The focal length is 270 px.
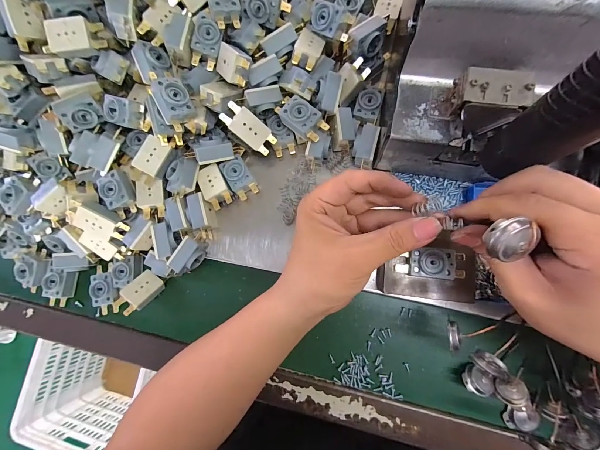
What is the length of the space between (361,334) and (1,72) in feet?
1.476

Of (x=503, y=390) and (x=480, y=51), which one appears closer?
(x=480, y=51)

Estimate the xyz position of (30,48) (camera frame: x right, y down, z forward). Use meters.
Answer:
(-0.265, -0.174, 0.266)

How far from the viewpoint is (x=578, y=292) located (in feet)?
0.455

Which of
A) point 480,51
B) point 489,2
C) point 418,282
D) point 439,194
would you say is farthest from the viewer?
point 439,194

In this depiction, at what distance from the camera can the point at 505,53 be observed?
0.189m

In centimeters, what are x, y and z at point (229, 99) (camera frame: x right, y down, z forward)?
(-6.8, -12.0, 25.9)

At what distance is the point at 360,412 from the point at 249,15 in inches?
16.37

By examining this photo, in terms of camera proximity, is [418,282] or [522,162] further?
[418,282]

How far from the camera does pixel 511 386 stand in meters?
0.249

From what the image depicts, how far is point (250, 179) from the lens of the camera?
29.0cm

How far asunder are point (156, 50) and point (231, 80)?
3.43 inches

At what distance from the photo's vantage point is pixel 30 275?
32.8 centimetres

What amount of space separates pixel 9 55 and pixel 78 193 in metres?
0.143

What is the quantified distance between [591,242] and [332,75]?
0.232 meters

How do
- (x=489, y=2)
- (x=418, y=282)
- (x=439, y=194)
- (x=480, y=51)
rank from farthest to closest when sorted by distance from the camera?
(x=439, y=194) > (x=418, y=282) > (x=480, y=51) > (x=489, y=2)

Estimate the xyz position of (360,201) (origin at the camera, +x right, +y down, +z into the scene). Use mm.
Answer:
(47, -18, 210)

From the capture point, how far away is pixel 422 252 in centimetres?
24.0

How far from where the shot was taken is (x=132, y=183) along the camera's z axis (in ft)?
0.940

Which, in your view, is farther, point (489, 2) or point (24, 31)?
point (24, 31)

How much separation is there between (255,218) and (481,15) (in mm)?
243

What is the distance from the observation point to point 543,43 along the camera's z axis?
0.174 meters

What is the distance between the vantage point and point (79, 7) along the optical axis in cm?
26.2
